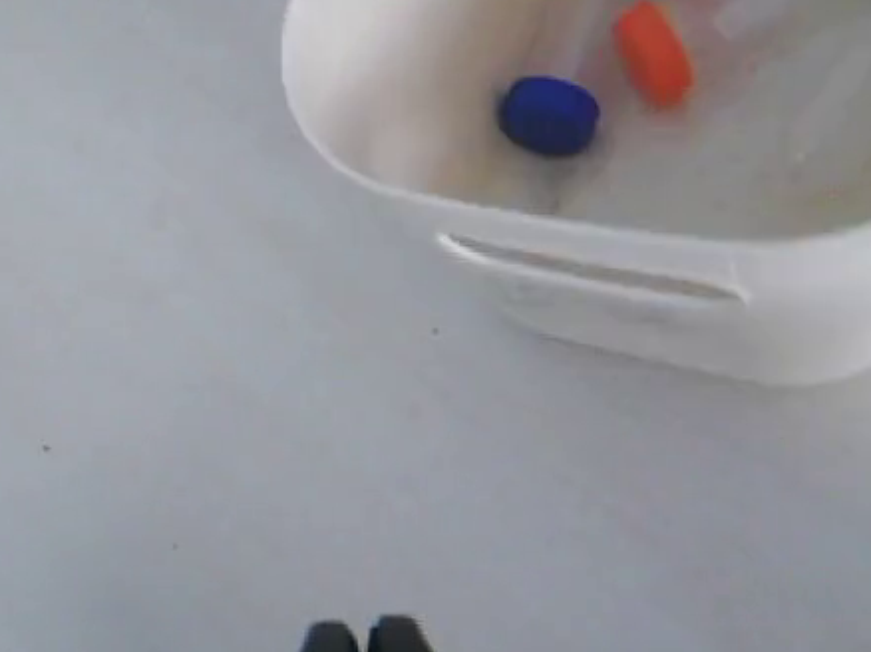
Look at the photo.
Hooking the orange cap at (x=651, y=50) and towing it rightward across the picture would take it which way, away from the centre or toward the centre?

Away from the centre

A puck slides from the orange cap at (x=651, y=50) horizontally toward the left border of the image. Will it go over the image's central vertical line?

Yes

